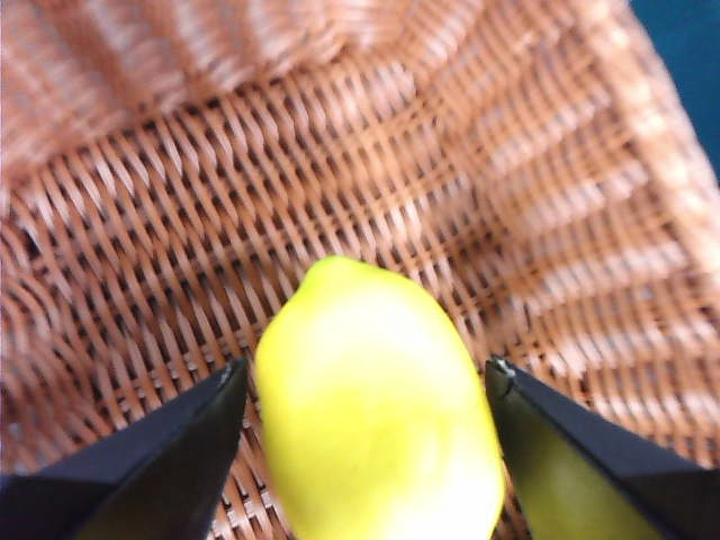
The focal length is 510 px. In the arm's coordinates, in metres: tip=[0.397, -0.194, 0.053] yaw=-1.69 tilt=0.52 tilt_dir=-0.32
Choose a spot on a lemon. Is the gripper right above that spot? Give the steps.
Lemon: at (377, 411)
Spot straight below the gripper: (368, 373)
Offset right in the image ≈ -0.001 m
Offset up in the image ≈ -0.006 m
Image right, in the arm's axes = (cos(yaw), sin(yaw)) = (cos(-1.69), sin(-1.69)) = (-0.119, -0.993)
Image up, in the arm's axes = (-sin(yaw), cos(yaw)) = (0.993, -0.119)
Move = offset right × image right + offset up × image up = -0.001 × (-0.119, -0.993) + (-0.006) × (0.993, -0.119) = (-0.006, 0.002) m
Target = tip + move = (0.397, -0.194) + (-0.006, 0.002) = (0.391, -0.192) m
Length of the move = √((-0.006)² + 0.002²) = 0.006 m
Lined up (within 0.02 m)? 0.006 < 0.02, so yes
